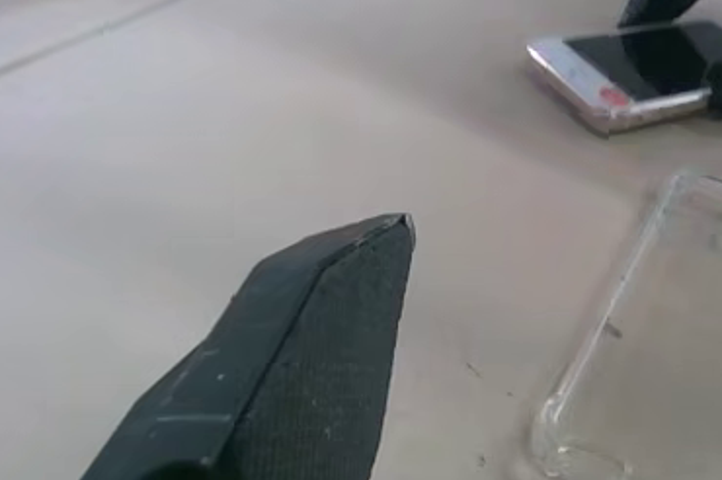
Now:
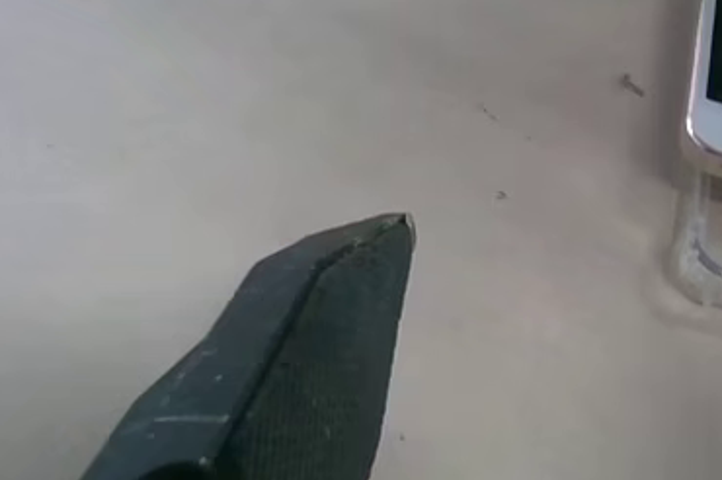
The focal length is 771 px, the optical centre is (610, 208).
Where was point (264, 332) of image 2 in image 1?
on the gripper
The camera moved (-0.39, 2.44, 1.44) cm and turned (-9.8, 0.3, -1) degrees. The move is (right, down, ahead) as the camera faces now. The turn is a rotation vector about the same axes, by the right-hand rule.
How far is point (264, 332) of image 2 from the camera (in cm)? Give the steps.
Match in image 1: it moves with the camera, so can't triangulate
Depth ≈ 6.5 cm
